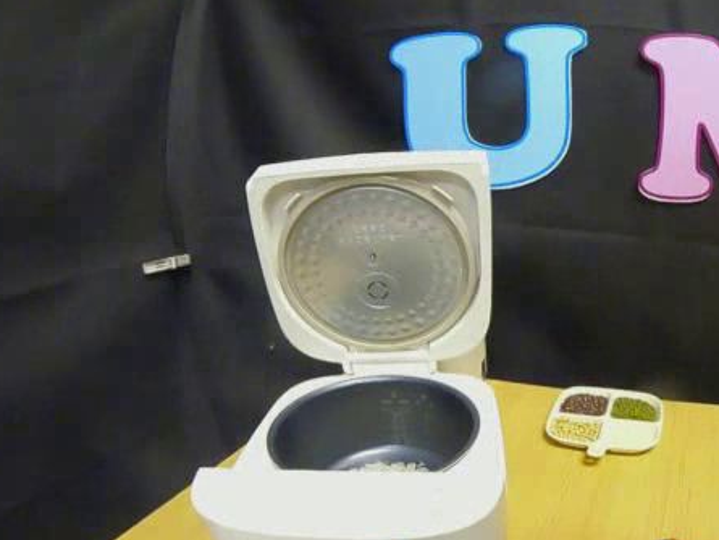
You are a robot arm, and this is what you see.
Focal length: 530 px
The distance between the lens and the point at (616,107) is 659 mm.
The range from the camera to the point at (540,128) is 729 mm.
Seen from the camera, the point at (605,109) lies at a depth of 669 mm.
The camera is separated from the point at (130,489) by 983 mm.
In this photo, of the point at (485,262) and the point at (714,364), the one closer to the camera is the point at (485,262).
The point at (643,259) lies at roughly 692 mm from the camera.
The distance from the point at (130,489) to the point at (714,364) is 1204 mm.
